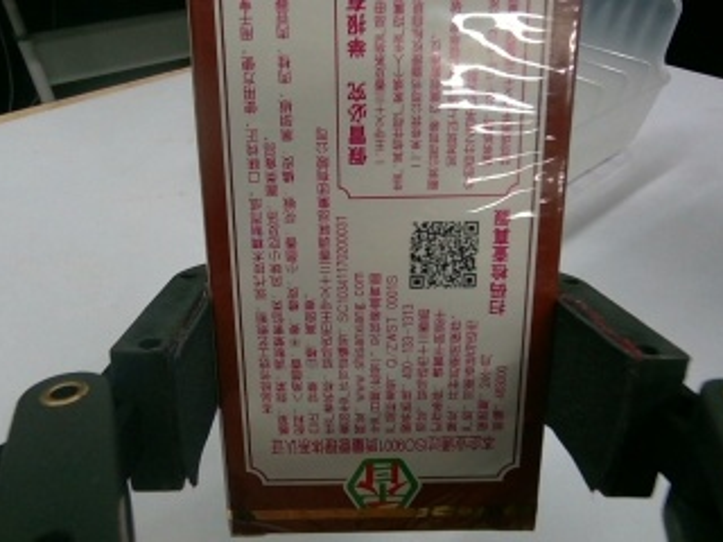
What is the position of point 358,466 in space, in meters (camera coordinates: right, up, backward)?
(-0.001, -0.034, -0.086)

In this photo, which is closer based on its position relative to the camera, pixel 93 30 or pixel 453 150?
pixel 453 150

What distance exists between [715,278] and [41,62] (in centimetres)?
164.6

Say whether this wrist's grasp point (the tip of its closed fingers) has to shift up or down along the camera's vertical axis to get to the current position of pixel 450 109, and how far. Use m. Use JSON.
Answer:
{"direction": "up", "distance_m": 0.031}

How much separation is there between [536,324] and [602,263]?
211 millimetres

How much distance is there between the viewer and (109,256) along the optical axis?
0.843 ft

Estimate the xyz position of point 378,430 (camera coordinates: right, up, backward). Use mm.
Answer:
(3, -28, -85)

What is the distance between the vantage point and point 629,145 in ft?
1.189

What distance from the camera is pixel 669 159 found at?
1.157ft

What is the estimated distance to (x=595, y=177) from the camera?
0.331 metres

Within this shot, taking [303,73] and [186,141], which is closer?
[303,73]

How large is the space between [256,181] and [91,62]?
65.81 inches

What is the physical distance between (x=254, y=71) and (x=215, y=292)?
0.116 feet

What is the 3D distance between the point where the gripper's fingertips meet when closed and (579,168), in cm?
25.6

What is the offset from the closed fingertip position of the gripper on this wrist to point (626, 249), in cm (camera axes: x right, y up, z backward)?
(14.4, 1.8, -16.6)

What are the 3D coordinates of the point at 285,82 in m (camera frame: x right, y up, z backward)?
(-0.012, 0.029, -0.073)

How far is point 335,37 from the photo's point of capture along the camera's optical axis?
72mm

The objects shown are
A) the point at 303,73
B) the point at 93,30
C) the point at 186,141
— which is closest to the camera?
the point at 303,73

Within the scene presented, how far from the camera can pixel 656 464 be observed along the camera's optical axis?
0.230 feet

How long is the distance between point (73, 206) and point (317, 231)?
0.273 m

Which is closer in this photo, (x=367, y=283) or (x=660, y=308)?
(x=367, y=283)

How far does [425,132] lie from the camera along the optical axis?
7.6cm

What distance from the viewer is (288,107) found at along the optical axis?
74 mm

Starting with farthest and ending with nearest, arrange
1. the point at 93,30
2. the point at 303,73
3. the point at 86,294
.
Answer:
1. the point at 93,30
2. the point at 86,294
3. the point at 303,73

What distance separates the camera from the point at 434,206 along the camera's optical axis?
0.079m

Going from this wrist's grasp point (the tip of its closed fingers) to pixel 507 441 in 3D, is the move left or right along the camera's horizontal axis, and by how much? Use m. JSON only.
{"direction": "right", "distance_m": 0.024}

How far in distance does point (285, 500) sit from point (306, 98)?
2.71 inches
